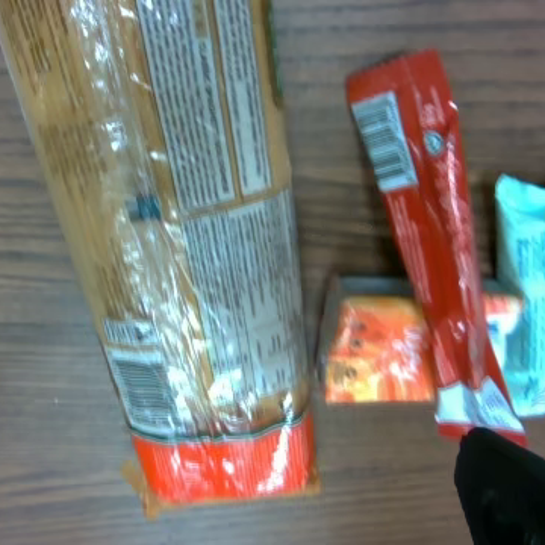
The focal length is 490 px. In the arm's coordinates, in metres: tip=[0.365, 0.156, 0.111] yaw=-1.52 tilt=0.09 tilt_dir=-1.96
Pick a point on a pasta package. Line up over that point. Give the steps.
Pasta package: pixel (149, 93)
Where the gripper would land: (206, 266)
Error right in the image ≈ -0.015 m
Error up in the image ≈ 0.056 m
Image right, in the arm's axes = (cos(yaw), sin(yaw)) = (cos(-1.52), sin(-1.52)) = (0.051, -0.999)
Image up, in the arm's axes = (-sin(yaw), cos(yaw)) = (0.999, 0.051)
Move = error right × image right + error up × image up = -0.015 × (0.051, -0.999) + 0.056 × (0.999, 0.051) = (0.055, 0.018) m
New position = tip + move = (0.365, 0.156) + (0.055, 0.018) = (0.420, 0.174) m
Distance to move = √(0.055² + 0.018²) = 0.058 m
Lined up already (within 0.02 m)? 0.058 ≥ 0.02, so no
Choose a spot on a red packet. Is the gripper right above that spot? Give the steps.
Red packet: pixel (398, 93)
Where the gripper would land: (206, 266)
Error right in the image ≈ 0.065 m
Error up in the image ≈ 0.054 m
Image right, in the arm's axes = (cos(yaw), sin(yaw)) = (cos(-1.52), sin(-1.52)) = (0.051, -0.999)
Image up, in the arm's axes = (-sin(yaw), cos(yaw)) = (0.999, 0.051)
Move = error right × image right + error up × image up = 0.065 × (0.051, -0.999) + 0.054 × (0.999, 0.051) = (0.057, -0.062) m
New position = tip + move = (0.365, 0.156) + (0.057, -0.062) = (0.422, 0.094) m
Distance to move = √(0.057² + (-0.062)²) = 0.084 m
Lined up (within 0.02 m)? 0.084 ≥ 0.02, so no
